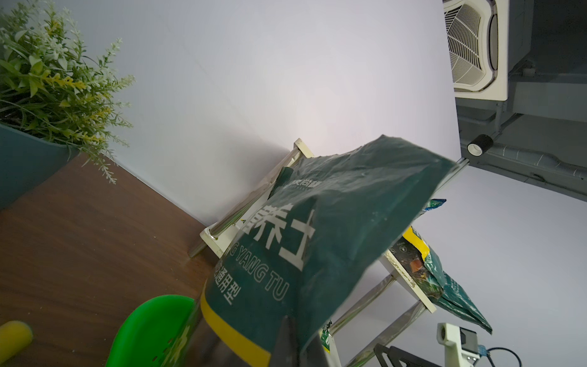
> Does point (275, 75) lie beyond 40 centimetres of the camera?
Yep
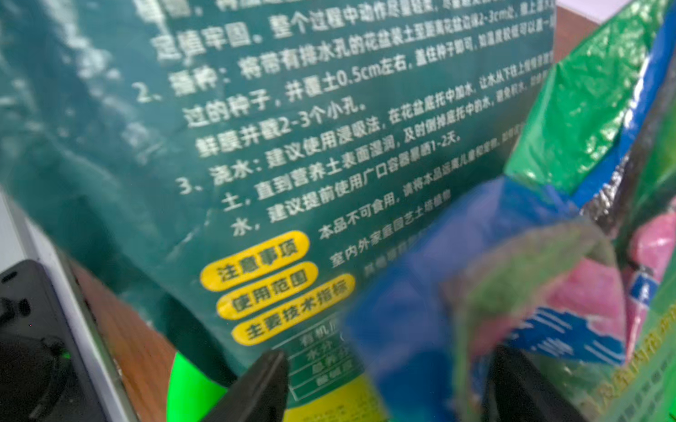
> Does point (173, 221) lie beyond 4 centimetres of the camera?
Yep
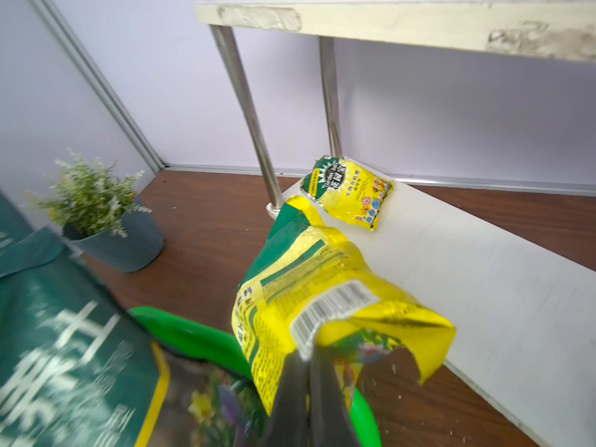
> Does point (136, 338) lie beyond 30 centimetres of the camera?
Nope
